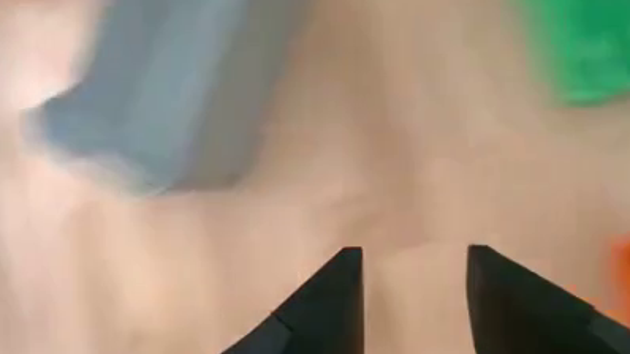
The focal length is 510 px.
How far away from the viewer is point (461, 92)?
0.316 meters

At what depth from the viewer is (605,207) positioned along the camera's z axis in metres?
0.274

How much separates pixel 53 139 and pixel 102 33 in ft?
0.273

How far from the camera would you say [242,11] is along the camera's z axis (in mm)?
329

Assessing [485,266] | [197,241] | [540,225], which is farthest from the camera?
[197,241]

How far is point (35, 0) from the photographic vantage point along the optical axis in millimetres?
501

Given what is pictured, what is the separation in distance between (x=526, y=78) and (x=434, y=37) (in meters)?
0.065

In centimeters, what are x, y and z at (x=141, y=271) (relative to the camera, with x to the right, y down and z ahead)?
(-13.7, 7.5, 42.5)

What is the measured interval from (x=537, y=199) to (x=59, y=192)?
39.6cm

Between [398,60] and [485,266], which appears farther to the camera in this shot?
[398,60]

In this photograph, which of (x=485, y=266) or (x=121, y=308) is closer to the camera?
(x=485, y=266)

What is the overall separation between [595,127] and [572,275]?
8.7cm

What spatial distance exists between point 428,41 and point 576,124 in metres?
0.107

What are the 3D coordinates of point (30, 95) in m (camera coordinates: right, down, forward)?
(-0.255, -0.073, 0.496)

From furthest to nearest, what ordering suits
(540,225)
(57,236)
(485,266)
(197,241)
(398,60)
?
(57,236) > (197,241) > (398,60) > (540,225) > (485,266)

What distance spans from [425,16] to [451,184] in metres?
0.111

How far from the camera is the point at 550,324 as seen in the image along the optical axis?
6.6 cm

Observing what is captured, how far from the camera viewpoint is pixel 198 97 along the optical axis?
32.7 centimetres

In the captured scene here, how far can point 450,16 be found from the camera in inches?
12.71

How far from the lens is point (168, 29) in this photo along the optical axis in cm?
41.4

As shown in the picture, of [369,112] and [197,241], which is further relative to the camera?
[197,241]

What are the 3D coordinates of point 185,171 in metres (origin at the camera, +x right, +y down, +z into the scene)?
(-0.084, -0.003, 0.351)

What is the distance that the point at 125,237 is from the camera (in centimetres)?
43.4
